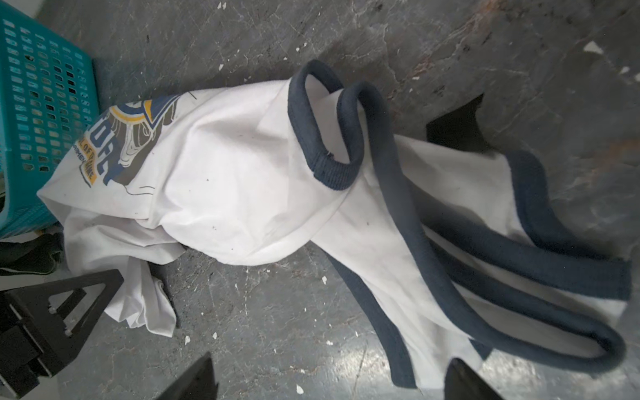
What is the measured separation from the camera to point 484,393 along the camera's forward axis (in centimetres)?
6.8

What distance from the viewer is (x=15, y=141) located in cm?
32.2

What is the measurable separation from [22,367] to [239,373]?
0.537ft

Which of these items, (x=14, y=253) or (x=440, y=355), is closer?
(x=440, y=355)

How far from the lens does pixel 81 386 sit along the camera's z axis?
0.486 m

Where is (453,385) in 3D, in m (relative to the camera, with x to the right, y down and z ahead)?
(0.042, 0.055, 0.082)

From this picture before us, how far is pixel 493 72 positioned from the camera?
155mm

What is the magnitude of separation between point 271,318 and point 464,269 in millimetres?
172

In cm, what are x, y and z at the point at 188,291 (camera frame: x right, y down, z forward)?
(-14.8, 9.8, 31.2)

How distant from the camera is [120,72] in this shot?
383mm

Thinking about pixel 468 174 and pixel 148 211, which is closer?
pixel 468 174

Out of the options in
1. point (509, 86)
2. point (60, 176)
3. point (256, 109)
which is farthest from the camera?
point (60, 176)

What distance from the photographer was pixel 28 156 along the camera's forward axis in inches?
12.99

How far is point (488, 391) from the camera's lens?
0.069 metres

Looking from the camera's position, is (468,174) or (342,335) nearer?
(468,174)

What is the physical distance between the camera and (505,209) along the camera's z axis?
14.5 centimetres

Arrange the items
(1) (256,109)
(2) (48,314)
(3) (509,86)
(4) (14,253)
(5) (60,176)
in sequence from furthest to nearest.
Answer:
1. (4) (14,253)
2. (5) (60,176)
3. (2) (48,314)
4. (1) (256,109)
5. (3) (509,86)

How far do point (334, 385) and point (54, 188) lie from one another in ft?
1.111

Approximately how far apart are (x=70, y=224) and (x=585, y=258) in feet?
1.392

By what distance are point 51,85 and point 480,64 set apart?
1.577 ft

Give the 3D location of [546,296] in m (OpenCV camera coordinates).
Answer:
(0.119, 0.048, 0.137)

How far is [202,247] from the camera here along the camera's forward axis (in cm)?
23.7

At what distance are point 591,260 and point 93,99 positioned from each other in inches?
21.93
